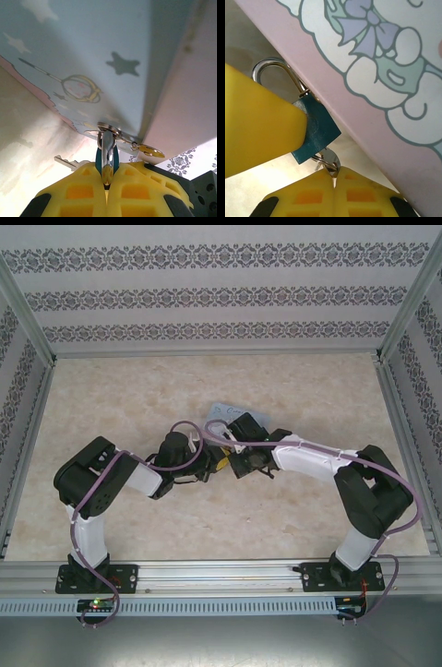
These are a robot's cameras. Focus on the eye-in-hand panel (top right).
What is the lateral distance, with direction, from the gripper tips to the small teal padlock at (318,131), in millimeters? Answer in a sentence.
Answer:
With respect to the gripper tips, the lateral displacement of the small teal padlock at (318,131) is 8 mm to the left.
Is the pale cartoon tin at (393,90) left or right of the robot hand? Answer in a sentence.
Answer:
The side of the gripper that the pale cartoon tin at (393,90) is on is the right.
